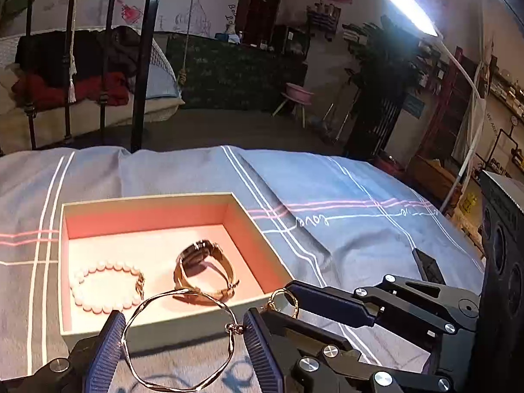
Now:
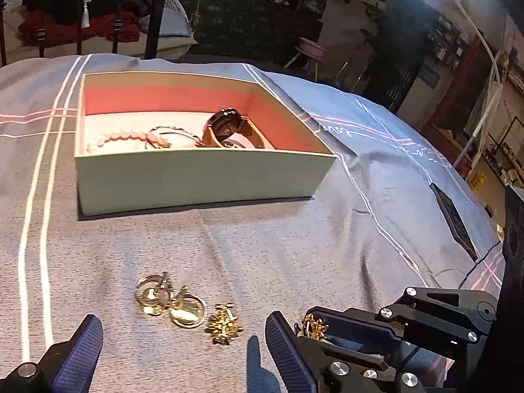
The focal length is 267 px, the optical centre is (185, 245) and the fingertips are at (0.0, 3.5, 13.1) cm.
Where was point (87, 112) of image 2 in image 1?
[69, 238]
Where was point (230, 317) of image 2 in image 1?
out of view
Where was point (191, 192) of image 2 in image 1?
[161, 342]
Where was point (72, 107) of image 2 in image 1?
[56, 229]
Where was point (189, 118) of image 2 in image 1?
[166, 239]
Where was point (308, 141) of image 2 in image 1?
[274, 266]
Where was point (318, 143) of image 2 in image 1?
[282, 270]
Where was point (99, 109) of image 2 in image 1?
[80, 234]
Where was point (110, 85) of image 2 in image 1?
[88, 213]
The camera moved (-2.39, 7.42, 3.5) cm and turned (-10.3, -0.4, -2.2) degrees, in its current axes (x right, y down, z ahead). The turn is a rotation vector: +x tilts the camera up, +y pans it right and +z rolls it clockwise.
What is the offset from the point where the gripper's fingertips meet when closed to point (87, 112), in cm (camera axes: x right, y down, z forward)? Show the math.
Same point in image 1: (69, 238)
Lens distortion: too large to triangulate
Depth ≈ 23.9 cm
Right of the camera ≈ -10.3 cm
Down from the camera ≈ -13.9 cm
Offset = (right, down, depth) - fingertips = (-10.3, -13.9, 23.9) - (0.0, 3.5, 13.1) = (-10.3, -17.4, 10.8) cm
Is that point where the fingertips would close? no
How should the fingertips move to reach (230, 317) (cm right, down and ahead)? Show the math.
Same point in image 1: out of view, so can't triangulate
Depth ≈ 13.8 cm
Right of the camera = (x - centre x) · depth / focal length = (230 - 185) · 13.8 / 267 = 2.3 cm
Down from the camera = (y - centre y) · depth / focal length = (317 - 245) · 13.8 / 267 = 3.7 cm
Offset = (right, down, depth) - fingertips = (2.3, 3.7, 13.8) - (0.0, 3.5, 13.1) = (2.3, 0.2, 0.7) cm
Is that point where the fingertips would close? maybe
